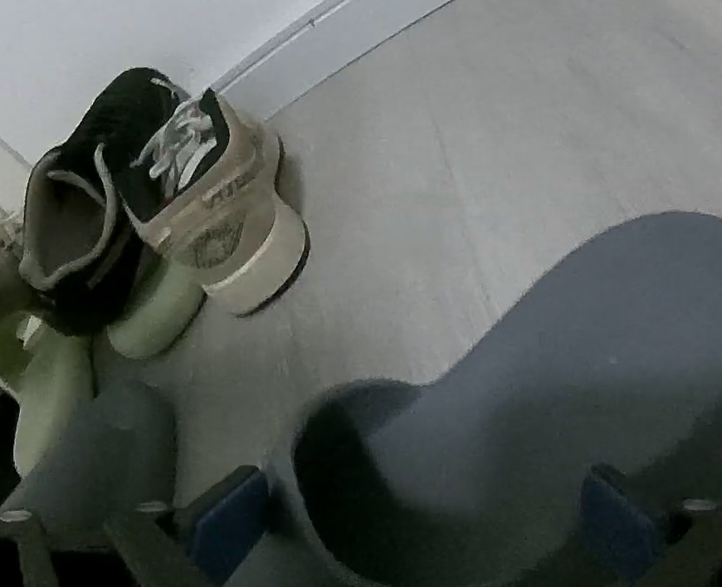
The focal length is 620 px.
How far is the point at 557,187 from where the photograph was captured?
0.279m

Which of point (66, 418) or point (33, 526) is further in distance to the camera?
point (66, 418)

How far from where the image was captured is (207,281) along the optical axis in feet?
1.181

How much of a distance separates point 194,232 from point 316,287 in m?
0.076

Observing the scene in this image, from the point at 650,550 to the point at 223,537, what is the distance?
0.245 feet

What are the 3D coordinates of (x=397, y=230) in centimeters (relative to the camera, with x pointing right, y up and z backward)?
(2.0, 3.4, -33.5)

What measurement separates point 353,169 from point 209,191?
0.109 metres

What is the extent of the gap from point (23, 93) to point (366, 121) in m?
0.358

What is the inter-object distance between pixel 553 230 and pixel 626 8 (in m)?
0.189

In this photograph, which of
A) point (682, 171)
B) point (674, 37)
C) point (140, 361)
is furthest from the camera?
point (140, 361)

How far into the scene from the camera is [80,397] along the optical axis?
43.5 cm

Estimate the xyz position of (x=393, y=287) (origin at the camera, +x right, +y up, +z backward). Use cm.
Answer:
(1.6, 0.3, -30.7)

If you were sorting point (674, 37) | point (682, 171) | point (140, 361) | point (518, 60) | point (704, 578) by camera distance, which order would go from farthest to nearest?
point (140, 361)
point (518, 60)
point (674, 37)
point (682, 171)
point (704, 578)

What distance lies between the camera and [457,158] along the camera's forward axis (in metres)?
0.343

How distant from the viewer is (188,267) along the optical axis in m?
0.356

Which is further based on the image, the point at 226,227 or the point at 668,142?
the point at 226,227

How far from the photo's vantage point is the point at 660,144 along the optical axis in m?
0.255

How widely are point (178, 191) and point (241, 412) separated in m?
0.134

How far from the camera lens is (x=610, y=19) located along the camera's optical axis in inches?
13.38

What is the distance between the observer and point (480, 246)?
28.7 centimetres

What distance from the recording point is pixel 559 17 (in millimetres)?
378

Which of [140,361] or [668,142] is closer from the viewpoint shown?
[668,142]

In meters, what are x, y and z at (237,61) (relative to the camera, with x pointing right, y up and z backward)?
(-0.115, 0.210, -0.531)
